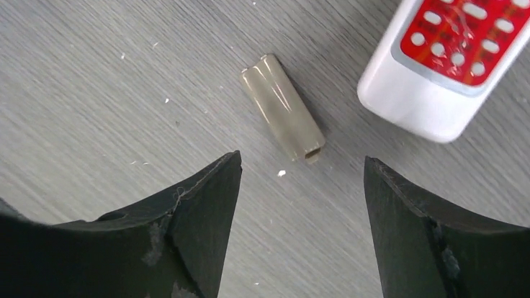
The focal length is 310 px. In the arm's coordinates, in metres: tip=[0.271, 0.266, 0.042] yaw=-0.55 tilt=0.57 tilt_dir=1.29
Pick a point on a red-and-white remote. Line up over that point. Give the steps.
Red-and-white remote: at (472, 32)
Going straight down, the gripper lands at: (310, 140)
Error right in the picture ≈ 0.070 m
Error up in the picture ≈ 0.060 m
Picture right, in the arm's axes = (cos(yaw), sin(yaw)) = (cos(-0.55), sin(-0.55)) = (0.853, -0.523)
Picture up, in the arm's axes = (-sin(yaw), cos(yaw)) = (0.523, 0.853)
Move = error right × picture right + error up × picture up = 0.070 × (0.853, -0.523) + 0.060 × (0.523, 0.853) = (0.091, 0.015) m
Target = tip + move = (0.271, 0.266) + (0.091, 0.015) = (0.362, 0.281) m
Distance to move = √(0.091² + 0.015²) = 0.092 m
Already lined up (within 0.02 m)? 0.092 ≥ 0.02, so no
